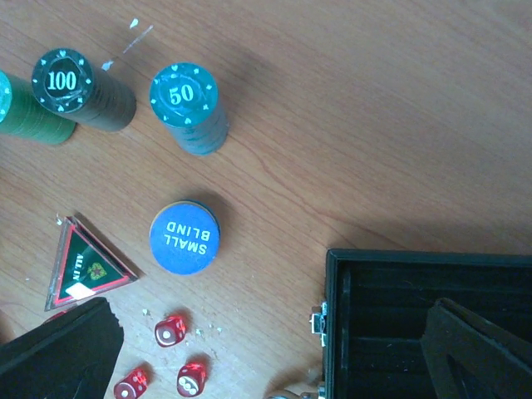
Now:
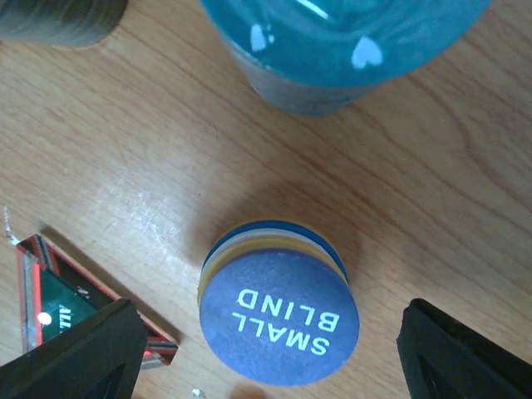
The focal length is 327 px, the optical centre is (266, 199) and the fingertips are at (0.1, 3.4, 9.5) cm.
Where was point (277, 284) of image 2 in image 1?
[183, 218]
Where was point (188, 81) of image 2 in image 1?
[154, 145]
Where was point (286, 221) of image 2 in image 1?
[192, 201]
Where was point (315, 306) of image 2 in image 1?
[199, 228]
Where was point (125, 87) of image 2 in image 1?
[128, 147]
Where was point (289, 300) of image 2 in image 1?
[189, 226]
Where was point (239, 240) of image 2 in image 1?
[170, 205]
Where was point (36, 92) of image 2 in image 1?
[88, 150]
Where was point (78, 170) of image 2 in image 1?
[100, 183]
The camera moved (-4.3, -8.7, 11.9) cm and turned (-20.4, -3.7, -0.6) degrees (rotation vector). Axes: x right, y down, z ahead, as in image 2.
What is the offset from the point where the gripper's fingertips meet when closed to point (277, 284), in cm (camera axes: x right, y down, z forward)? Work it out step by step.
Same point in image 1: (183, 218)
Lens distortion: small
Without the rotation = (183, 218) rotated by (20.4, 3.7, 0.6) degrees = (203, 98)
Shift in y = 98 − 284 = -186 px
Pixels from centre = 98 − 199 = -101 px
Depth = (focal length × move down − pixels from centre × move ahead) ÷ shift = (327 × (-8.7) − (-101) × 11.9) ÷ (-186) = (-2844.9 − (-1201.9)) ÷ (-186) = -1643 ÷ (-186) = 8.8 cm
Right of the camera = (x − centre x) × depth ÷ focal length = (277 − 266) × 8.8 ÷ 327 = 0.3 cm
Down from the camera = (y − centre y) × depth ÷ focal length = (284 − 199) × 8.8 ÷ 327 = 2.3 cm
Offset = (right, down, depth) − fingertips = (0.3, 2.3, 8.8) − (0.1, 3.4, 9.5) = (0.2, -1.1, -0.7) cm
Between the fingers? maybe
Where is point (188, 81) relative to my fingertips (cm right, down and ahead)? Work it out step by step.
Same point in image 1: (154, 145)
Lens distortion: small
Without the rotation = (154, 145) rotated by (20.4, 3.7, 0.6) degrees = (165, 13)
Shift in y = 13 − 81 = -68 px
Pixels from centre = 13 − 199 = -186 px
Depth = (focal length × move down − pixels from centre × move ahead) ÷ shift = (327 × (-8.7) − (-186) × 11.9) ÷ (-68) = (-2844.9 − (-2213.4)) ÷ (-68) = -631.5 ÷ (-68) = 9.3 cm
Right of the camera = (x − centre x) × depth ÷ focal length = (188 − 266) × 9.3 ÷ 327 = -2.2 cm
Down from the camera = (y − centre y) × depth ÷ focal length = (81 − 199) × 9.3 ÷ 327 = -3.4 cm
Offset = (right, down, depth) − fingertips = (-2.2, -3.4, 9.3) − (0.1, 3.4, 9.5) = (-2.3, -6.8, -0.2) cm
Between the fingers? no
